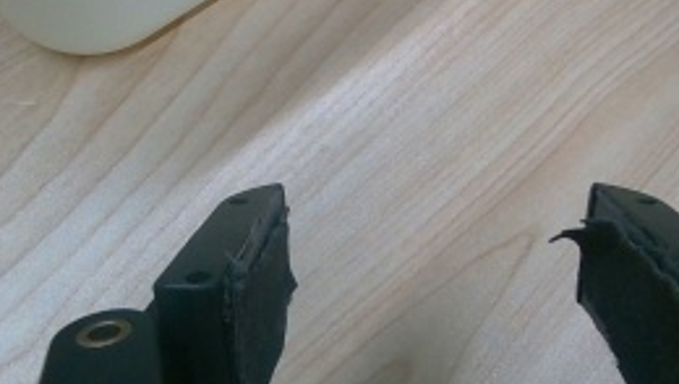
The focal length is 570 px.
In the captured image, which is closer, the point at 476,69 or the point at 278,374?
the point at 278,374

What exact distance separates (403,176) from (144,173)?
2.71 inches

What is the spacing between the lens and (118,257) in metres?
0.15

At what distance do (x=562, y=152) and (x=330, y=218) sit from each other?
0.226 feet

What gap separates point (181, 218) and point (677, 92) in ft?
0.49

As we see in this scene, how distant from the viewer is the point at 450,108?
0.538ft

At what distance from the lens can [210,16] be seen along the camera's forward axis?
0.18 m

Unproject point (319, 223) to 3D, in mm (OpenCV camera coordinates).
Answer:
(-5, 8, 151)

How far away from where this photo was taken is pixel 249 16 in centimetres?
17.7

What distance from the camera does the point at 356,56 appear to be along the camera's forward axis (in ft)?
0.56

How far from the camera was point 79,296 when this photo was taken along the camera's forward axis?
0.14m

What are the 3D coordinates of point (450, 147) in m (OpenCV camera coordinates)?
(0.032, -0.012, 0.159)

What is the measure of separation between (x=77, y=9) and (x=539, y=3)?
13.2 centimetres

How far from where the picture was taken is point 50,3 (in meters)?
0.15

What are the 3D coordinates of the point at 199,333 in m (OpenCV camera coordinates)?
(-0.016, 0.017, 0.068)

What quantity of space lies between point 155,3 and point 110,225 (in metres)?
0.06

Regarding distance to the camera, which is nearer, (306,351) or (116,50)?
(306,351)

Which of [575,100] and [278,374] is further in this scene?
[575,100]

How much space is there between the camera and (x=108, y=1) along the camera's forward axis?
0.502ft

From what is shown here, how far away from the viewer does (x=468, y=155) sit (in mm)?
158

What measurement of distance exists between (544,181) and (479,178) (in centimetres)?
1.9
